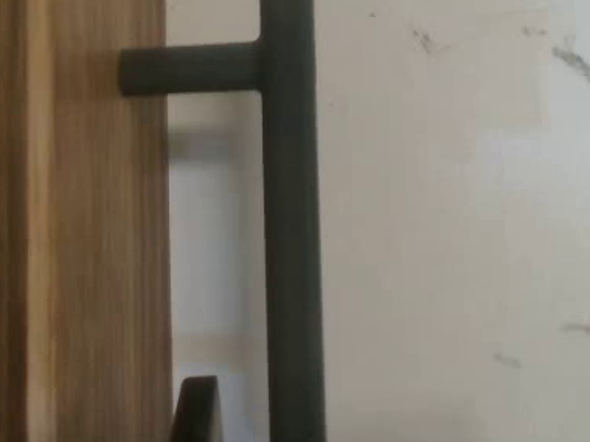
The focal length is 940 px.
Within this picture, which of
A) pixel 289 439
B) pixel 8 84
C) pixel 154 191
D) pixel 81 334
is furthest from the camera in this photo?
pixel 154 191

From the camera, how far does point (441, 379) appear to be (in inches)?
12.36

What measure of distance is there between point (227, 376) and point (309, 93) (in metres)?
0.111

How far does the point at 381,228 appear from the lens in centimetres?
32.2

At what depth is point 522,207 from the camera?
1.041 ft

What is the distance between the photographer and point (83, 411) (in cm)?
22.1

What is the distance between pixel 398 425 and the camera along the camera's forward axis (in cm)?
31.4

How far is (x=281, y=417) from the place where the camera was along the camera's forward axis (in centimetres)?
24.9

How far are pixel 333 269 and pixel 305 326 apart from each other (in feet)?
0.238

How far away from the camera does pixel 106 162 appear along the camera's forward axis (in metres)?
0.252

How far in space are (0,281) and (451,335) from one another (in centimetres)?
16.7

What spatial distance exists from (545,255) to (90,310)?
15.7 cm

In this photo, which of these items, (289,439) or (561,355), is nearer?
(289,439)

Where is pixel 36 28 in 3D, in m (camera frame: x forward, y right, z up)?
(0.213, -0.059, 0.044)

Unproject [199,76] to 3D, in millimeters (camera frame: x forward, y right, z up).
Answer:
(267, -27, 41)

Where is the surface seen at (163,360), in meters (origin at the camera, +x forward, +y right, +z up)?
(0.309, -0.043, -0.046)

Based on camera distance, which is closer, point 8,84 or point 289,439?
point 8,84

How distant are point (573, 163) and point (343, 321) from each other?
0.303 feet

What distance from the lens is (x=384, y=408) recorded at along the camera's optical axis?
315mm

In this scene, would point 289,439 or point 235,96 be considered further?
point 235,96

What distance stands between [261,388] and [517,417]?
85 mm

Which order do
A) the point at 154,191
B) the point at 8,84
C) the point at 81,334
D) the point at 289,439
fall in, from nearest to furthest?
the point at 8,84 → the point at 81,334 → the point at 289,439 → the point at 154,191

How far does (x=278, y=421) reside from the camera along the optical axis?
249mm
